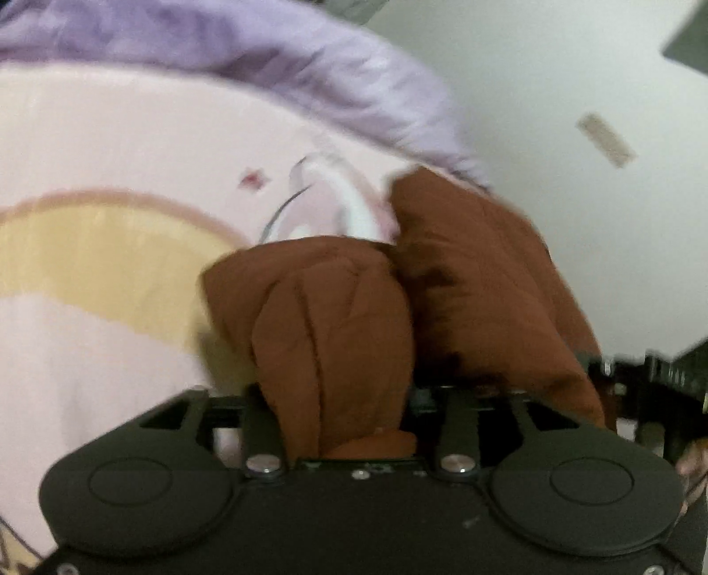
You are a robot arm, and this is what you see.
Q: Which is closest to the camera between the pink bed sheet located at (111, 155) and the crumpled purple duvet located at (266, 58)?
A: the pink bed sheet
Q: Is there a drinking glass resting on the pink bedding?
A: No, there is no drinking glass visible on the pink bedding.
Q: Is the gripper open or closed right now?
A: It looks at least partly open, with brown fabric between its two sides.
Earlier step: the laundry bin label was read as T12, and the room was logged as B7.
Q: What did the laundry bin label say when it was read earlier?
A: The laundry bin label said T12.
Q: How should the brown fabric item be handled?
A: Grip a fold gently, without snagging.
